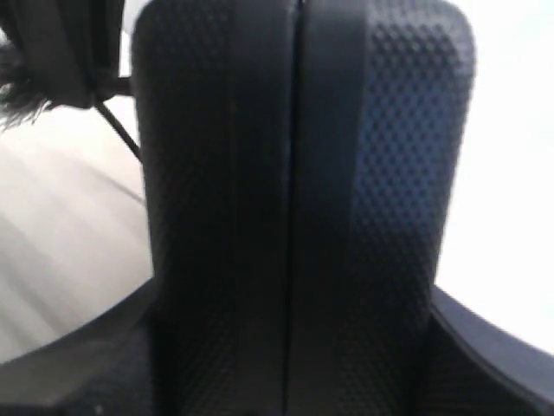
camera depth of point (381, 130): 2.7 inches
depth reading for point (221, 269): 3.1 inches
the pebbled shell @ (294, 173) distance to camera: 2.8 inches
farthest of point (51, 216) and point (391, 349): point (51, 216)
